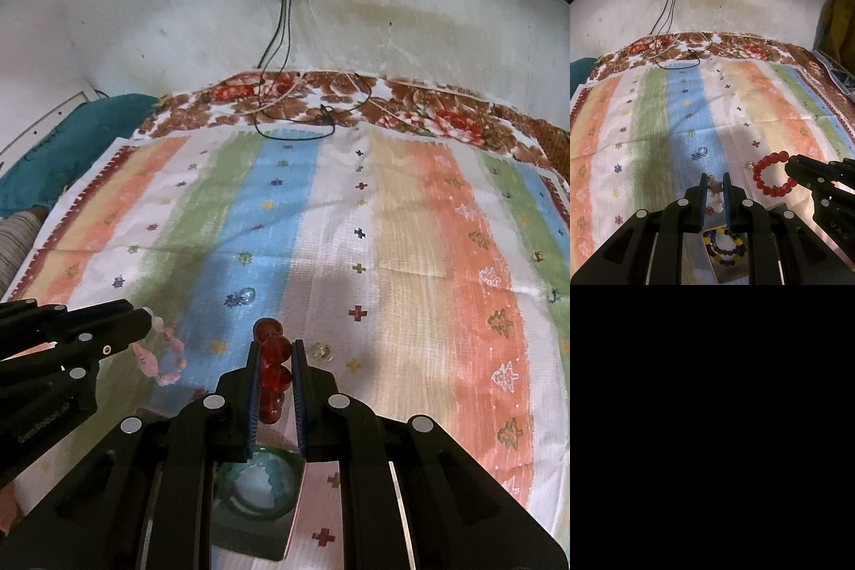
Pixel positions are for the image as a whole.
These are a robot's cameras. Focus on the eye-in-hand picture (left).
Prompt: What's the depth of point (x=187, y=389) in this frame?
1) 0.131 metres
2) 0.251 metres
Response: 2)

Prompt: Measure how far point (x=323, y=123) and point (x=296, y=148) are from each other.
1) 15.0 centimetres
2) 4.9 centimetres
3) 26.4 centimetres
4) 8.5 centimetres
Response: 1)

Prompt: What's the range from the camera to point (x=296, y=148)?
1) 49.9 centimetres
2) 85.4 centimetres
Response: 1)

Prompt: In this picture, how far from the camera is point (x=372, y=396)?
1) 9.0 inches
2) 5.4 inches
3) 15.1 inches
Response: 1)

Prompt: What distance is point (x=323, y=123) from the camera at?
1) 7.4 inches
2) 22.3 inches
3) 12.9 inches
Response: 2)

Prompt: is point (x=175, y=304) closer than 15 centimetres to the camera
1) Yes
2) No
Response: 2)

